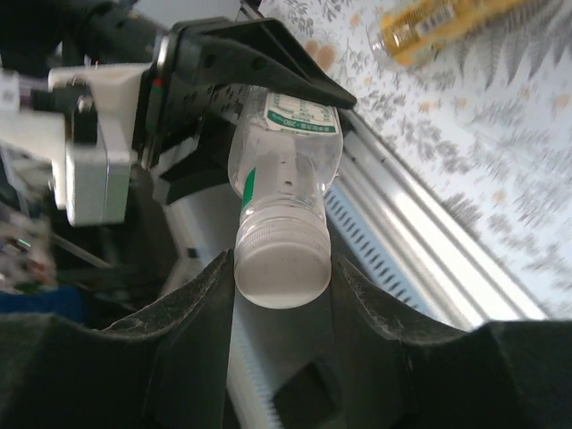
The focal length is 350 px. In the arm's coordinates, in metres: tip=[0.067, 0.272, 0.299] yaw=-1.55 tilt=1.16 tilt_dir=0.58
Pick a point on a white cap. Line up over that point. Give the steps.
White cap: pixel (281, 268)
Where the gripper would land: (283, 258)
Gap right in the image: about 0.011 m
Gap up in the image: about -0.002 m
Image right, in the arm's axes = (cos(yaw), sin(yaw)) = (cos(-1.55), sin(-1.55)) = (0.021, -1.000)
Image up, in the arm's axes = (-sin(yaw), cos(yaw)) = (1.000, 0.021)
Move = gap right * image right + gap up * image up = 0.011 * (0.021, -1.000) + (-0.002) * (1.000, 0.021) = (-0.002, -0.011) m
Goal = tip + move = (0.067, 0.272) + (-0.002, -0.011) = (0.065, 0.261) m
Length of the move = sqrt((-0.002)^2 + (-0.011)^2) = 0.011 m
Lined up before moving (within 0.02 m)? 0.011 < 0.02, so yes
